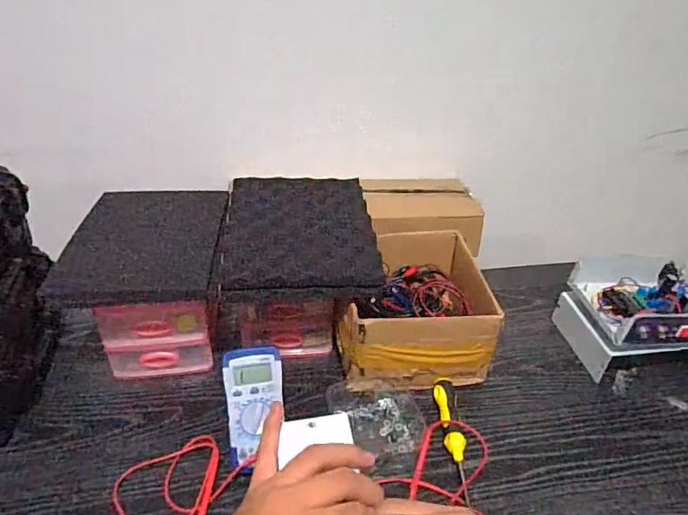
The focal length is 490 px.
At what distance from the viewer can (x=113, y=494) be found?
1.784 ft

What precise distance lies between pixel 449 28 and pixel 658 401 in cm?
120.2

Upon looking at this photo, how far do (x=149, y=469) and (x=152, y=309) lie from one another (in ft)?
0.635

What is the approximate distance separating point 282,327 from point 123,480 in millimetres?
259

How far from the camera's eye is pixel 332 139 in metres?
1.448

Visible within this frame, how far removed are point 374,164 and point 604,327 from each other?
1.006m

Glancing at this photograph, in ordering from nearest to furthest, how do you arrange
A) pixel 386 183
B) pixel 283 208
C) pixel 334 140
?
pixel 283 208, pixel 386 183, pixel 334 140

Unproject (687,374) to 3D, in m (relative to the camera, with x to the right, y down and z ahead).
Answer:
(0.522, 0.177, 0.714)

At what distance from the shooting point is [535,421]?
2.104 ft

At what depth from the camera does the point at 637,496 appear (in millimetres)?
546

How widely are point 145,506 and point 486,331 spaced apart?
0.440 meters

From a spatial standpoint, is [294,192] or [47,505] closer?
[47,505]

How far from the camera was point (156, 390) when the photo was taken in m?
0.670

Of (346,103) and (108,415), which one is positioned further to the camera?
(346,103)

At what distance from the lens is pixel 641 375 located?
714 millimetres

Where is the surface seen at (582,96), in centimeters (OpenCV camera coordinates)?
(69.2, -46.6, 137.6)

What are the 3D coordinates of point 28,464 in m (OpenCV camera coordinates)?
(-0.352, 0.232, 0.565)

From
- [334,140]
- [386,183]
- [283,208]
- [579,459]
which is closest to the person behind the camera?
[579,459]

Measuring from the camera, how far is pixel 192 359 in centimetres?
68.8

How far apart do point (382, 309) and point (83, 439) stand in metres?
0.426

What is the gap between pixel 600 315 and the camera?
697mm

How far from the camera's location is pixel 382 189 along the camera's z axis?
1159mm

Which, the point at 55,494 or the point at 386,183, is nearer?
the point at 55,494
